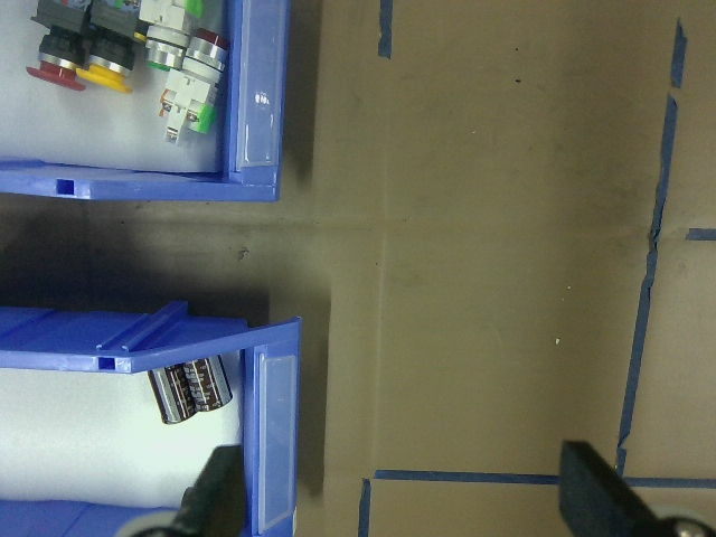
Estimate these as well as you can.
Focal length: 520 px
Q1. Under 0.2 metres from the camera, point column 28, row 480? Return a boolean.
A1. false

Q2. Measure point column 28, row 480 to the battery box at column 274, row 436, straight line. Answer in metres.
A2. My estimate is 0.242 metres.

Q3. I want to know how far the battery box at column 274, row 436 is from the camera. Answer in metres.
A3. The battery box at column 274, row 436 sits about 0.403 metres away.

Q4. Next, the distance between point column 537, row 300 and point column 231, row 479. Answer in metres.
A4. Roughly 0.376 metres in a straight line.

